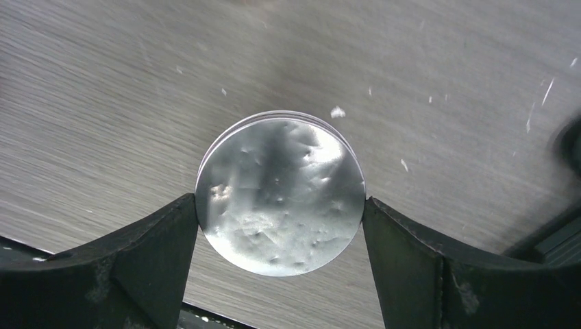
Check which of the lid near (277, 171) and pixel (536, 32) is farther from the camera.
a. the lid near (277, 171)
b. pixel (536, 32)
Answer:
b.
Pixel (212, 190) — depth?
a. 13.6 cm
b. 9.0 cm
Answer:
a.
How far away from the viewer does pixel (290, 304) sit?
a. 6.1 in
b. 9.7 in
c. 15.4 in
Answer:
b.
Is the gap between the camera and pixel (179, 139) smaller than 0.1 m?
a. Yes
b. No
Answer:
b.
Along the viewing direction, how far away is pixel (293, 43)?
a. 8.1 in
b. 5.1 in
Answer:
a.
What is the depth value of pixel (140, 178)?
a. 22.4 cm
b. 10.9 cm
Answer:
a.
